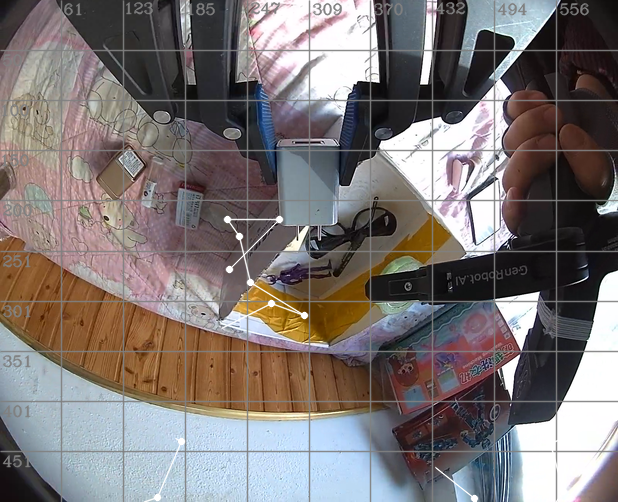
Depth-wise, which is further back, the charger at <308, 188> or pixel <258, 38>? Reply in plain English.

It would be pixel <258, 38>.

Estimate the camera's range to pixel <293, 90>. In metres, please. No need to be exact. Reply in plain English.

About 0.23 m.

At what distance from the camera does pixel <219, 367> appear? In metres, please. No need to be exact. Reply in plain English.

Around 0.51 m.

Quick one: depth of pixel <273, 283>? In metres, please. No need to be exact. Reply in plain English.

Depth: 0.43 m.

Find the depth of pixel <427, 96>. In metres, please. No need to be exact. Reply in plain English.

The depth is 0.06 m.

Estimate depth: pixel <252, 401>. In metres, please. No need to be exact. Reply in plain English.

Close to 0.49 m.

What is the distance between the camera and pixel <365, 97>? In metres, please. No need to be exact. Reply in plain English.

Close to 0.06 m.

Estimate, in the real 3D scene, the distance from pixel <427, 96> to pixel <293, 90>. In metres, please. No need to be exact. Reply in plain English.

It's about 0.21 m.

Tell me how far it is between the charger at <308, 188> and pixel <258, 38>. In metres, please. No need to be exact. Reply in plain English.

Looks like 0.21 m.

